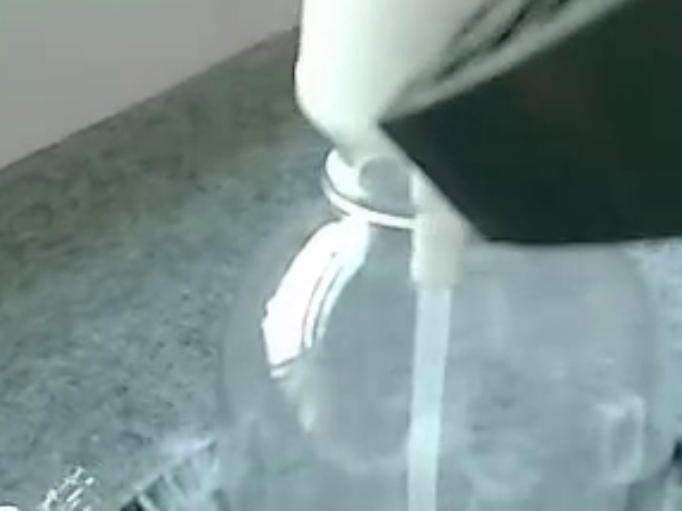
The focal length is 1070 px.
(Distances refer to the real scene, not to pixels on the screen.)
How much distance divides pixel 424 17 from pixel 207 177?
409 millimetres

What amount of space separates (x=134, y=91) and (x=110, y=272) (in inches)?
6.68

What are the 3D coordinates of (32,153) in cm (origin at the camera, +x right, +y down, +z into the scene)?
(-15.1, -5.0, 52.3)

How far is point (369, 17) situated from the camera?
7.4cm

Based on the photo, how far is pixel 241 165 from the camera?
483 mm

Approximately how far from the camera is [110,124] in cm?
54.1

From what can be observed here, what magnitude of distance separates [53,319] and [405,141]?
0.341 metres

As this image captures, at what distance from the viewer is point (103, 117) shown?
0.549 m

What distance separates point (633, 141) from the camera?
0.062 m

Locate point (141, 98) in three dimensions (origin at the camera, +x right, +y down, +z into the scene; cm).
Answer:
(-10.5, -8.2, 56.3)

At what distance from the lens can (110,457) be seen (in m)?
0.325

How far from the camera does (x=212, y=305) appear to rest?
0.389 meters

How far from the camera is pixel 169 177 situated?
1.579 feet

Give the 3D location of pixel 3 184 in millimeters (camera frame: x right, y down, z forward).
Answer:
(-158, -33, 499)

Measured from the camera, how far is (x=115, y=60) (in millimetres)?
546

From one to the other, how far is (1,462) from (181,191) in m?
0.171

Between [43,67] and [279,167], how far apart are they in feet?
0.440
